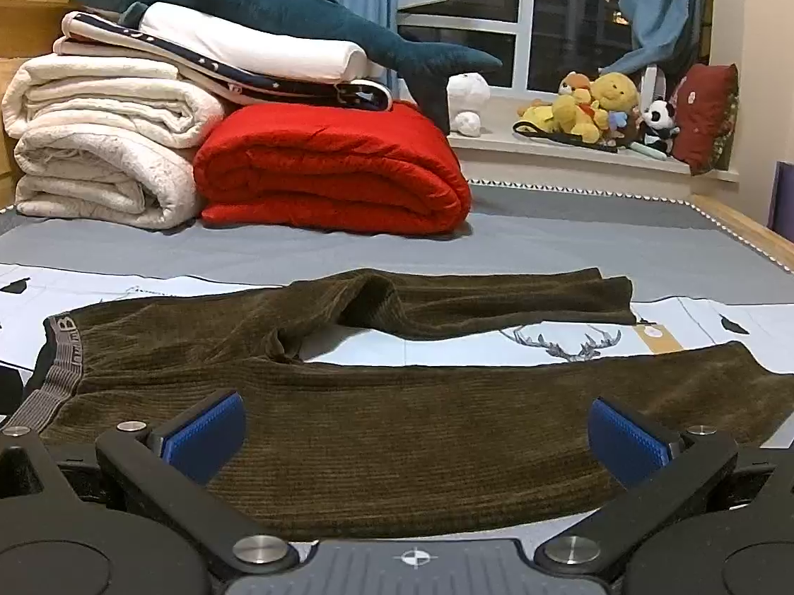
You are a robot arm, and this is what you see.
Suppose the bed cover near (703,287) and a cup placed at the exact middle of the image trade positions. Which way does the bed cover near (703,287) travel, right or left?
Answer: left
If every pixel's x were replaced by width minus x, which side would the bed cover near (703,287) land on, right or left?
Answer: left
